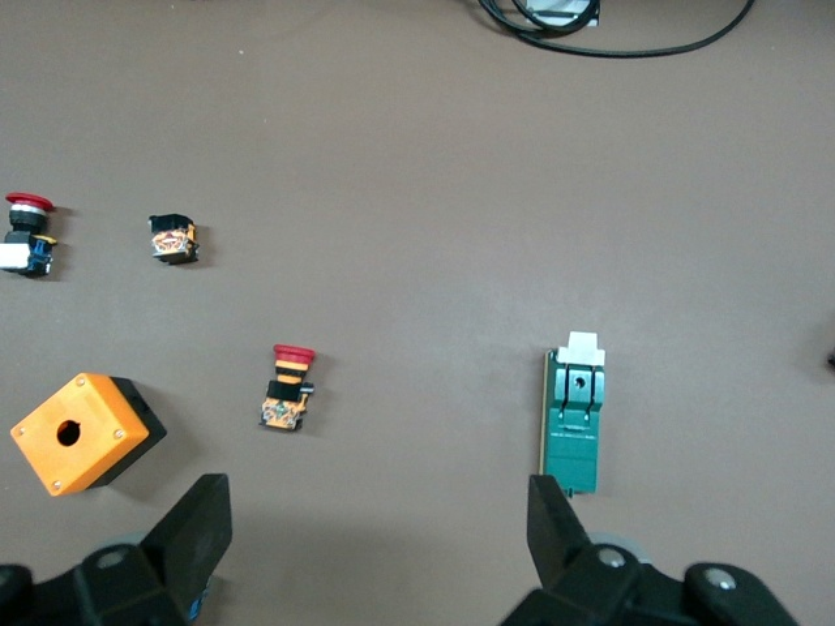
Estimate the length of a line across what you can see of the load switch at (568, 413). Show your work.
True span ≈ 4.9 cm
Endpoints: (541, 412), (600, 415)
Apparent span = √((600 − 541)² + (415 − 412)²) = 59 px
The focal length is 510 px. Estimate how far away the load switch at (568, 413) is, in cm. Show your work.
Distance = focal length × true span ÷ apparent span = 510 × 4.9 ÷ 59 = 42.4 cm
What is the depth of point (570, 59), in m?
0.53
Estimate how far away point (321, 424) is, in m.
0.47
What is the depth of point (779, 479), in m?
0.44
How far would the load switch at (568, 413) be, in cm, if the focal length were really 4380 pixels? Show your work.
Distance = focal length × true span ÷ apparent span = 4380 × 4.9 ÷ 59 = 363.8 cm
